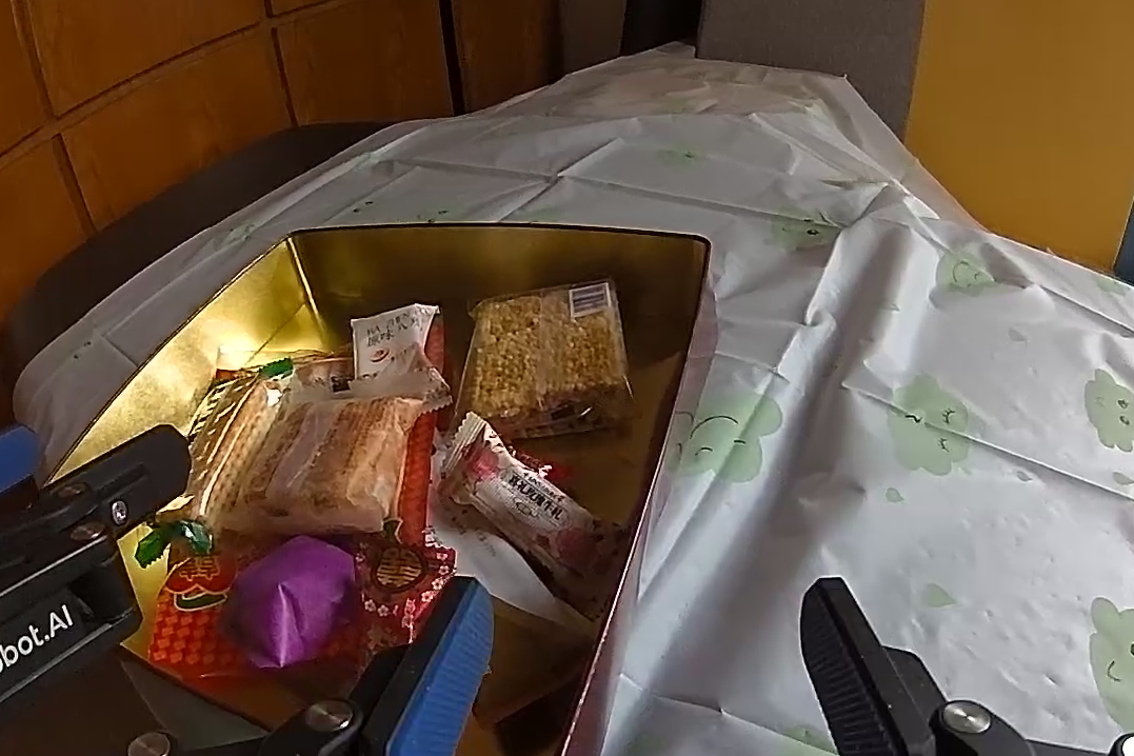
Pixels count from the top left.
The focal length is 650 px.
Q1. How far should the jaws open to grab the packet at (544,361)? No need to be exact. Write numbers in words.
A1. Three inches

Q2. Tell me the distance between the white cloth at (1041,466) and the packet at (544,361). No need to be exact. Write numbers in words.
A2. Nine inches

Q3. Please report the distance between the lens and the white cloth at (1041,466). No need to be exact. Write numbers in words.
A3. Eleven inches

